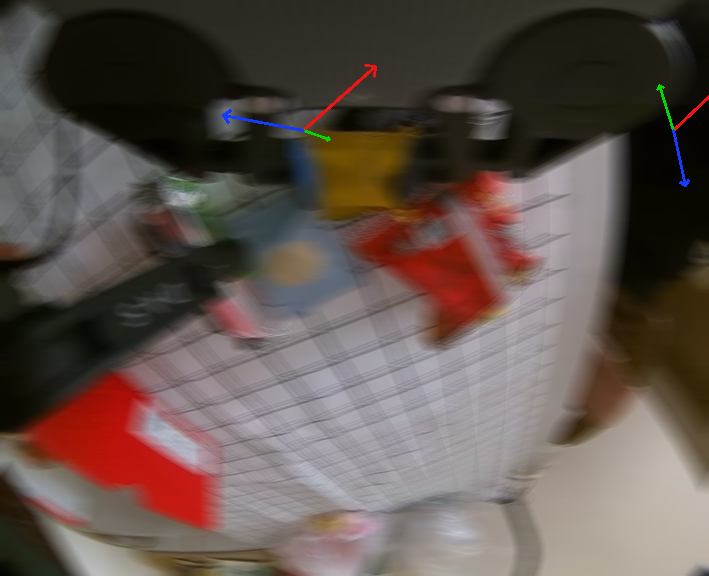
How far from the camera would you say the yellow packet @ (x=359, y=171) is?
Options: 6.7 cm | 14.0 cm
14.0 cm
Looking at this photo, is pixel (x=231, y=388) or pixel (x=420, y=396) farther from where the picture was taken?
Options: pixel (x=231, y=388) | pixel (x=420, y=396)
pixel (x=420, y=396)
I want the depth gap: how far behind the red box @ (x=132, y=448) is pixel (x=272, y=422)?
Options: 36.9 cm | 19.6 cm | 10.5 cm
10.5 cm
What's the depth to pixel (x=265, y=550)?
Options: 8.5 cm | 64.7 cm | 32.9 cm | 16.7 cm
64.7 cm
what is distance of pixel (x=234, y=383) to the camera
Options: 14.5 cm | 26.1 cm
26.1 cm
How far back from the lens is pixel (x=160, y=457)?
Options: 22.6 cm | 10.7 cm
22.6 cm
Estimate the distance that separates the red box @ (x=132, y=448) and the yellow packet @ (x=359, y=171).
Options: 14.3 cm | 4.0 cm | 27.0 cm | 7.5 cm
27.0 cm
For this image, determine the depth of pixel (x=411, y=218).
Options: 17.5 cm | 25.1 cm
17.5 cm
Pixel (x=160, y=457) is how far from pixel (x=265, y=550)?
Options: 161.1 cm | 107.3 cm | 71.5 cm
71.5 cm
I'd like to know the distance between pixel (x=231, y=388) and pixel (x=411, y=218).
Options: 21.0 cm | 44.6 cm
21.0 cm
